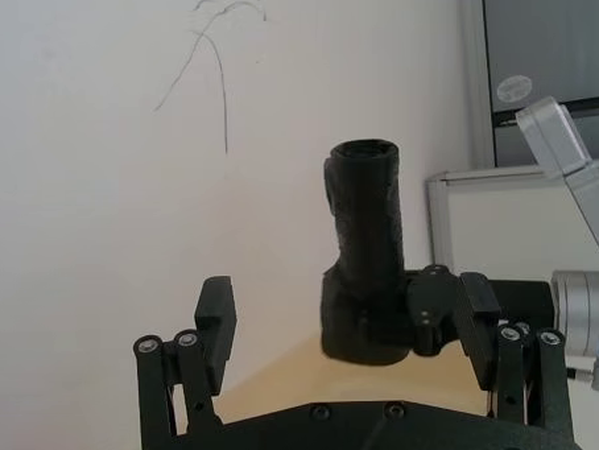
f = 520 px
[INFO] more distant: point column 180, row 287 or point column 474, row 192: point column 474, row 192
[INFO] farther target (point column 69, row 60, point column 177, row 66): point column 177, row 66
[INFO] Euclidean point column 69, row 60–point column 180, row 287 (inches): 8.0
